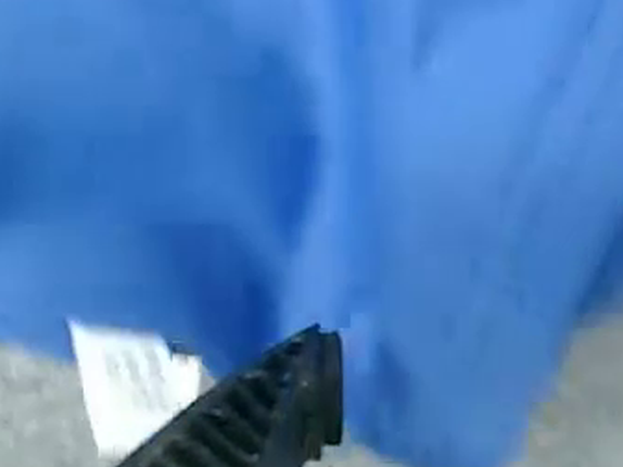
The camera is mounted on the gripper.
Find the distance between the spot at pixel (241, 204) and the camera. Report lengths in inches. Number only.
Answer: 7.5
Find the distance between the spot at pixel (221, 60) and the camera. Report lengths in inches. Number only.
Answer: 7.1
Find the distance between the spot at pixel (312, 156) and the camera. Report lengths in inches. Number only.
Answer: 7.3
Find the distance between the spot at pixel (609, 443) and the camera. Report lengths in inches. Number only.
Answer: 8.5
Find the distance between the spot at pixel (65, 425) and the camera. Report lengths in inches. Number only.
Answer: 8.2
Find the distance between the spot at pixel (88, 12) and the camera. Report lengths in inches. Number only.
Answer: 7.0
